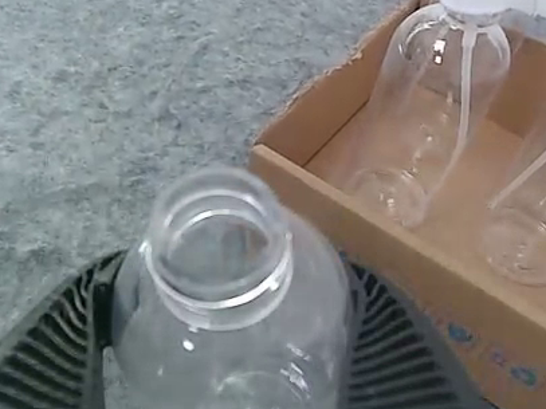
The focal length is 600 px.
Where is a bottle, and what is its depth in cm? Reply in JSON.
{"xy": [234, 306], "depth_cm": 10.4}
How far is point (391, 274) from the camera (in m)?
0.211
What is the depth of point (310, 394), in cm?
10.9
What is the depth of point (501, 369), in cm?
20.3
